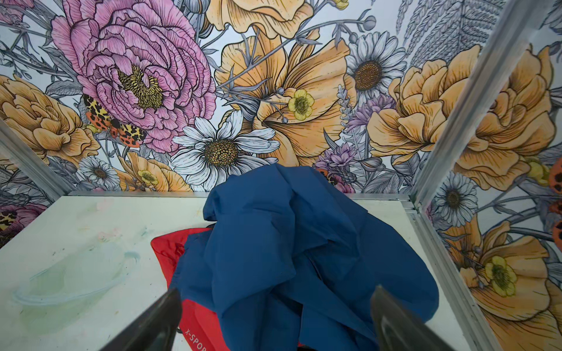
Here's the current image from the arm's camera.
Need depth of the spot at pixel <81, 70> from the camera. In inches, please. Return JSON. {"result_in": 17.9}
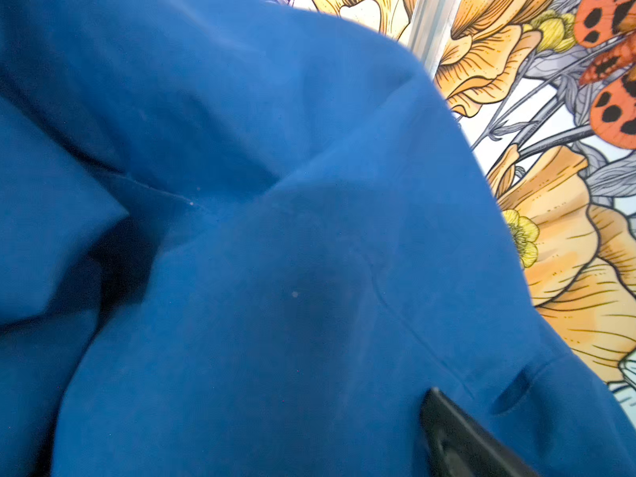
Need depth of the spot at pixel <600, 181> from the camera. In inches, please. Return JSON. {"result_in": 10.0}
